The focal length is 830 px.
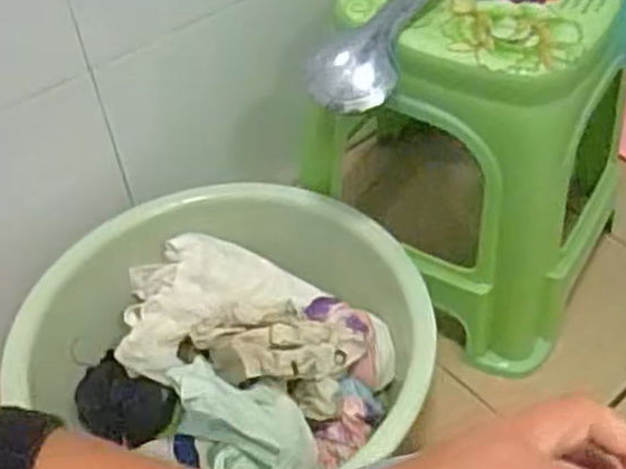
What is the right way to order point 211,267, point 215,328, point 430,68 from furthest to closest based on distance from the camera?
1. point 211,267
2. point 215,328
3. point 430,68

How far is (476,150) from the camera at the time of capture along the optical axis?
72.0cm

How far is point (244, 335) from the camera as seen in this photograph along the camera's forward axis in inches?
29.48

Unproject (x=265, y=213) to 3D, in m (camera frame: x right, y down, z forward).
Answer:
(-0.048, -0.022, 0.852)

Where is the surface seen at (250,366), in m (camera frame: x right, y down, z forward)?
(-0.053, 0.115, 0.729)

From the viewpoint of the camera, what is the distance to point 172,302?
0.84 metres

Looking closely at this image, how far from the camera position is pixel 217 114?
34.92 inches

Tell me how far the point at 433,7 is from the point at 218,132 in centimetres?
28.7

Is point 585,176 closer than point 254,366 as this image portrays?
No

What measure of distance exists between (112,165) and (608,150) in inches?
21.03

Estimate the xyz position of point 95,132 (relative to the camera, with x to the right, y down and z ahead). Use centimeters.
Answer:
(-21.7, -10.4, 85.5)

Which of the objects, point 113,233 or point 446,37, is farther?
point 113,233

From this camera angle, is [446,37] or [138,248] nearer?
[446,37]

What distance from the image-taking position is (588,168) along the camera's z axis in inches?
35.09

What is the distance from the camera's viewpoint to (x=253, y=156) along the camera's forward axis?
92.8 cm

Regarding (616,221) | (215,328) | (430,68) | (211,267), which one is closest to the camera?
(430,68)

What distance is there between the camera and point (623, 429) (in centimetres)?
29.8

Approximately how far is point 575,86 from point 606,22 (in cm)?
8.0

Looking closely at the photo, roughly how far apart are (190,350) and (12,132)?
26.7cm

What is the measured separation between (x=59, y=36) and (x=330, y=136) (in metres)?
0.29

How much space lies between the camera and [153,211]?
87.2 centimetres

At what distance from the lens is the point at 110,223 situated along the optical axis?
869mm

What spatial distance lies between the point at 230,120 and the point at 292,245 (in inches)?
6.03
